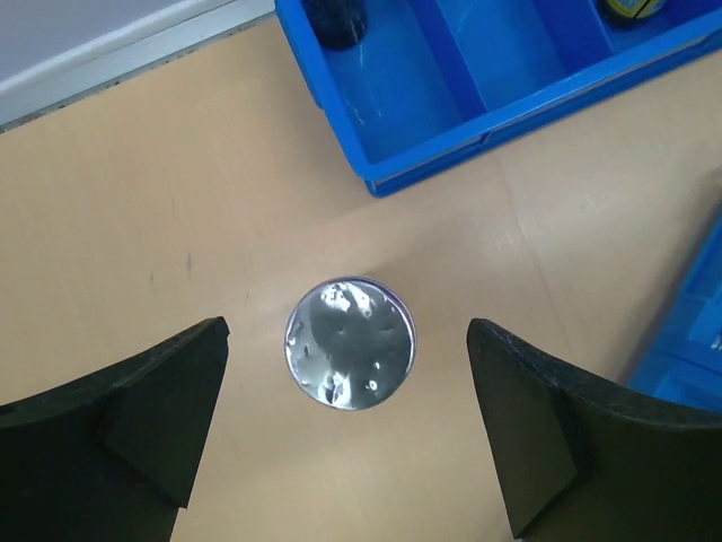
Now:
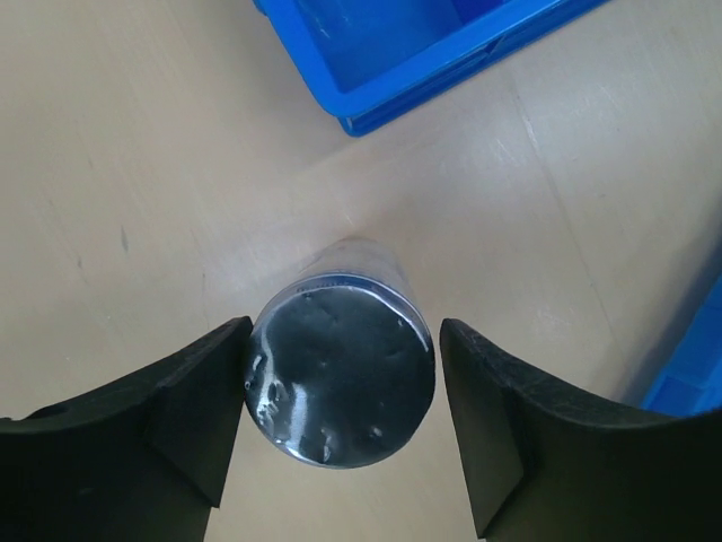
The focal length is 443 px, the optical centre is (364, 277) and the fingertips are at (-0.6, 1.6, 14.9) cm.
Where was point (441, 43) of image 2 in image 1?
[447, 133]
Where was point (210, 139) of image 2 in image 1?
[265, 191]
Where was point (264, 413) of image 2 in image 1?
[298, 363]
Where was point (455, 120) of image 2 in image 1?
[454, 191]
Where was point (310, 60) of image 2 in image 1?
[349, 140]
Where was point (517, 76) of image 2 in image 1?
[503, 162]
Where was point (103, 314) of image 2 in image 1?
[163, 319]
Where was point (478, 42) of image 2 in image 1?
[475, 133]
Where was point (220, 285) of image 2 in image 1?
[259, 305]
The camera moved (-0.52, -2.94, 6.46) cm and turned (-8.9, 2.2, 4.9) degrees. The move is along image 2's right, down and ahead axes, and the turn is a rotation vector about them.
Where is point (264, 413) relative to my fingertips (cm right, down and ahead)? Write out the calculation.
Match in image 1: (298, 363)
Lens distortion: small
With the camera's turn undone = (298, 363) rotated by (8.9, -2.2, -4.9) degrees = (286, 299)
Shift in y = 299 - 413 = -114 px
Pixels from centre = 299 - 277 = 22 px
Depth = (focal length · move down - pixels from centre · move ahead) / shift = (443 · (-2.94) - 22 · 6.46) / (-114) = (-1302.42 - 142.12) / (-114) = -1444.54 / (-114) = 12.7 cm
Right of the camera = (x - centre x) · depth / focal length = (264 - 364) · 12.7 / 443 = -2.9 cm
Down from the camera = (y - centre y) · depth / focal length = (413 - 277) · 12.7 / 443 = 3.9 cm
Offset = (right, down, depth) - fingertips = (-2.9, 3.9, 12.7) - (-0.6, 1.6, 14.9) = (-2.3, 2.3, -2.2) cm
Between the fingers? maybe
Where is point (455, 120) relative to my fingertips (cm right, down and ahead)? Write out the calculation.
Match in image 1: (454, 191)
Lens distortion: small
With the camera's turn undone = (454, 191) rotated by (8.9, -2.2, -4.9) degrees = (429, 111)
Shift in x = 429 - 455 = -26 px
Pixels from centre = 429 - 364 = 65 px
Depth = (focal length · move right - pixels from centre · move ahead) / shift = (443 · (-0.52) - 65 · 6.46) / (-26) = (-230.36 - 419.9) / (-26) = -650.26 / (-26) = 25.0 cm
Right of the camera = (x - centre x) · depth / focal length = (455 - 364) · 25.0 / 443 = 5.1 cm
Down from the camera = (y - centre y) · depth / focal length = (120 - 277) · 25.0 / 443 = -8.9 cm
Offset = (right, down, depth) - fingertips = (5.1, -8.9, 25.0) - (-0.6, 1.6, 14.9) = (5.7, -10.5, 10.1) cm
Between the fingers? no
